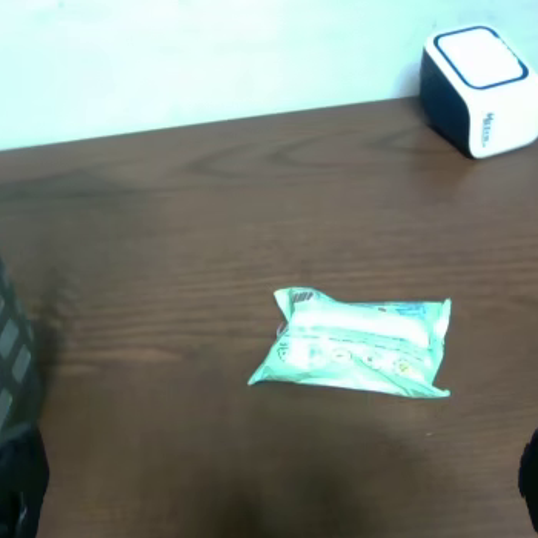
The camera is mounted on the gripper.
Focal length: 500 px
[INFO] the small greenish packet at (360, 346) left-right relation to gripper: right
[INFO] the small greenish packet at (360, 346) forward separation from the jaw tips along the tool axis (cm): 20
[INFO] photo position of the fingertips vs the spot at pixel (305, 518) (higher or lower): higher
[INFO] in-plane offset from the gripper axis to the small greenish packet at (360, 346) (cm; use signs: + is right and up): 5, -11
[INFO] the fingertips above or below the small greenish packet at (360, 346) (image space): below
